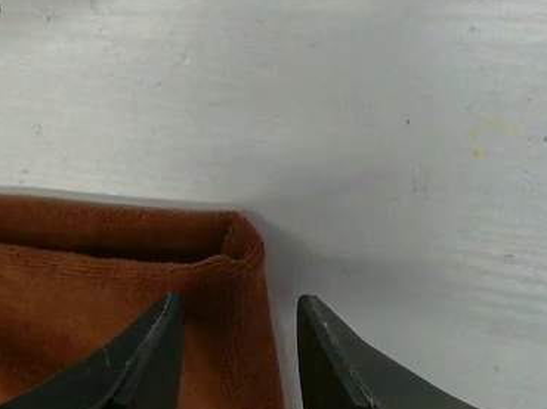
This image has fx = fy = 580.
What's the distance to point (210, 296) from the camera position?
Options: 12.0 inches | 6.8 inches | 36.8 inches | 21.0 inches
6.8 inches
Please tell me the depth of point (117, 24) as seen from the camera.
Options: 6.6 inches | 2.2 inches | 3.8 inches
6.6 inches
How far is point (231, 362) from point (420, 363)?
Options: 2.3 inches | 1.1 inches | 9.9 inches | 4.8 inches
2.3 inches
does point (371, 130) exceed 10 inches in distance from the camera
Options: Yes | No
No
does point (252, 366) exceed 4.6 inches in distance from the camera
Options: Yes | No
Yes
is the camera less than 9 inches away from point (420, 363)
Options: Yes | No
Yes
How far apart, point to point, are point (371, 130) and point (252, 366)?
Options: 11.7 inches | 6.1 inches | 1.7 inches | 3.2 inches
3.2 inches
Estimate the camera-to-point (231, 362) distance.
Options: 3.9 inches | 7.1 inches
7.1 inches
